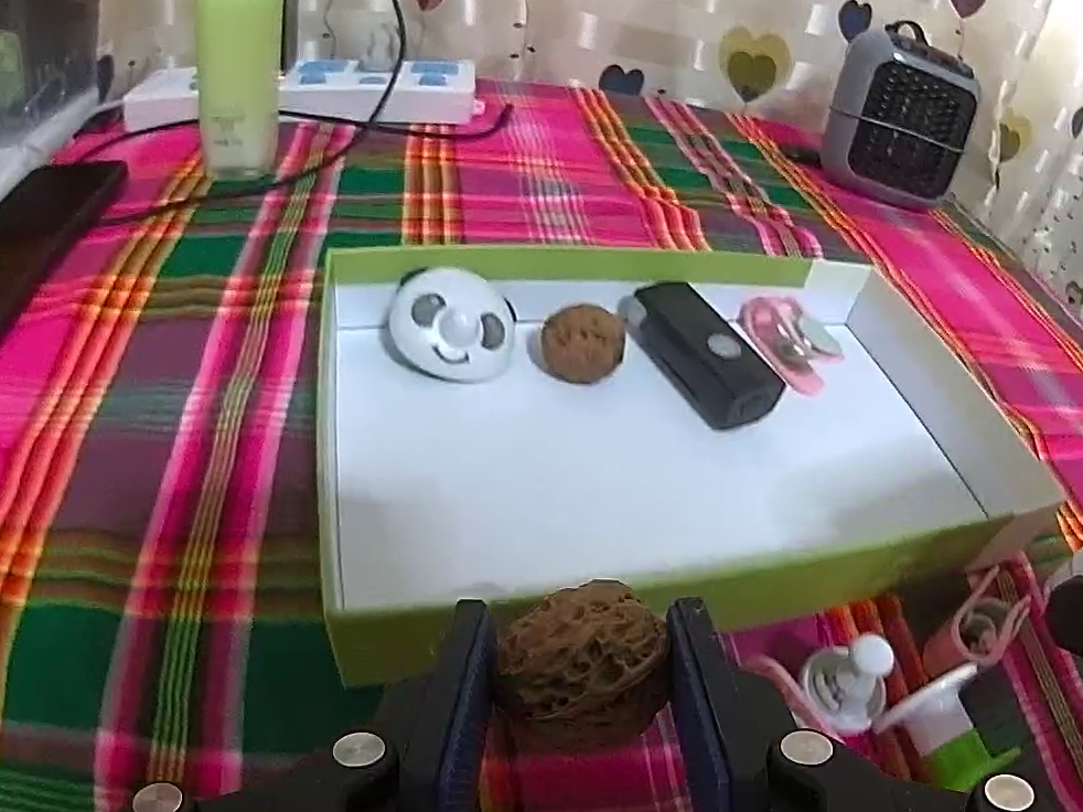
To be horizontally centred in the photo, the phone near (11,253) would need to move right.
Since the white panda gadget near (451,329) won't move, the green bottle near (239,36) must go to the right in the image to meet it.
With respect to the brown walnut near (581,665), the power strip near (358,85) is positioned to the left in the frame.
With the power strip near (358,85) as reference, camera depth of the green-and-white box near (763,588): closer.
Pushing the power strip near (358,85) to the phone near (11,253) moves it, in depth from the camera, closer
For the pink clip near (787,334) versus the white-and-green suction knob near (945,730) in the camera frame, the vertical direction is up.
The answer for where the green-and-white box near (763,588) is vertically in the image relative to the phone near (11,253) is down.
